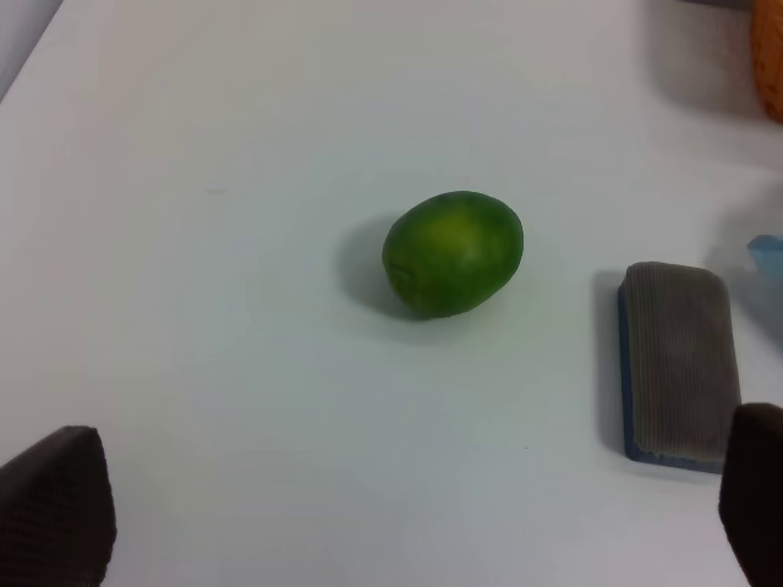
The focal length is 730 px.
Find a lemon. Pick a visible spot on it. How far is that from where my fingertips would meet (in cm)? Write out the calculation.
Where the fingertips would meet: pixel (417, 487), depth ≈ 12.0 cm
Lemon: pixel (453, 253), depth ≈ 28.1 cm
Ahead = object depth - fingertip depth = 28.1 - 12.0 = 16.1 cm
Right of the fingertips ≈ 2.0 cm
Down from the fingertips ≈ -4.8 cm
Distance = √(ahead² + right² + down²) = √(16.1² + 2.0² + (-4.8)²) = 16.9 cm
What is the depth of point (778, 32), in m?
0.361
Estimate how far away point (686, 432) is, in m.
0.273
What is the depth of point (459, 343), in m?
0.314
